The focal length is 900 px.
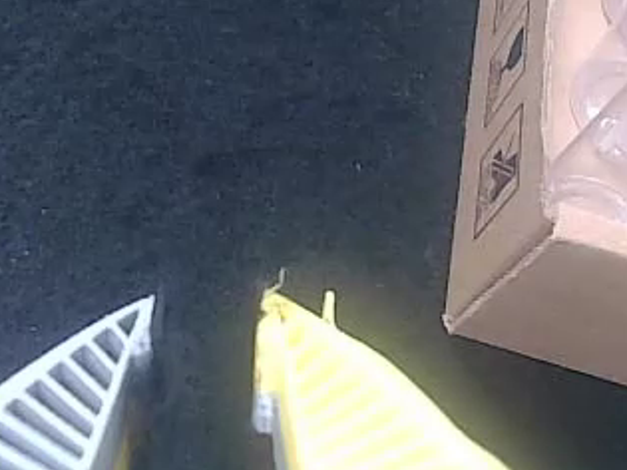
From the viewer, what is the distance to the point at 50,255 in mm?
195

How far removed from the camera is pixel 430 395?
20.2 cm

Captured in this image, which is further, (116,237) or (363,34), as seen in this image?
(363,34)

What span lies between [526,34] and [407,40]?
0.048 m

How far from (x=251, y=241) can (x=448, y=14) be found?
9.5cm

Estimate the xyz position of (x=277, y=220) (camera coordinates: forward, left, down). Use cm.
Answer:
(21.2, 0.8, -0.3)

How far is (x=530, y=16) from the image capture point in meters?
0.206

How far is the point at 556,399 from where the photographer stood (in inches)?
8.22

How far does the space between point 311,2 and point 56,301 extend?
0.109m

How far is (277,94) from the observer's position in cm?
22.8

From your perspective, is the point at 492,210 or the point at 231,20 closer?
the point at 492,210

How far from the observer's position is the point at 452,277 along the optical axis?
0.694 ft

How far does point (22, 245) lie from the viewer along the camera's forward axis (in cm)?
19.4

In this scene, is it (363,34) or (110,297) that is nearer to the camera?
(110,297)

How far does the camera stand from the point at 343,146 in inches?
8.89

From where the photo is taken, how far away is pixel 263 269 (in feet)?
0.674

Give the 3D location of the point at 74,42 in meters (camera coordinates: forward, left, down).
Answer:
(0.222, 0.060, -0.048)

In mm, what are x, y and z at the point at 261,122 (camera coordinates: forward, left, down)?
(223, 13, -28)

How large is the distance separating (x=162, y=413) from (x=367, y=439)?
86 mm

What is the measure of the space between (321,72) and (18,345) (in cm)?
10.3
